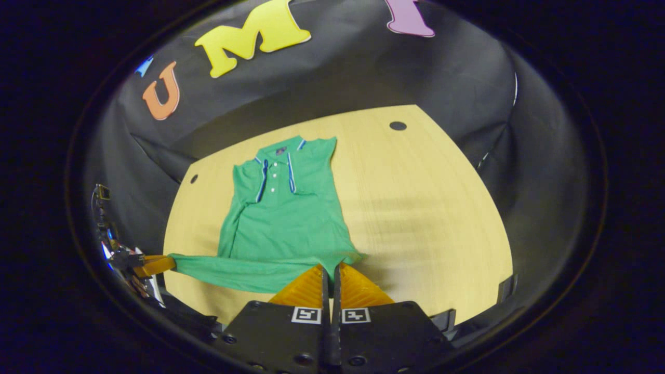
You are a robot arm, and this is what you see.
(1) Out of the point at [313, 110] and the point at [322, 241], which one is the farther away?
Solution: point at [313, 110]
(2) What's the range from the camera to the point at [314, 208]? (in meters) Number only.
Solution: 0.348
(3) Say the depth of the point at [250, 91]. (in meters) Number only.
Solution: 0.382
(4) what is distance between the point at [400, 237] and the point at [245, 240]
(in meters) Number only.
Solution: 0.329
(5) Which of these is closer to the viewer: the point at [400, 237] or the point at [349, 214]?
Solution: point at [400, 237]
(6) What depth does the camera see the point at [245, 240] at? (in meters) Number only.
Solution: 0.327
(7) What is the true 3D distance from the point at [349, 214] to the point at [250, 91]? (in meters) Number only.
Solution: 0.509
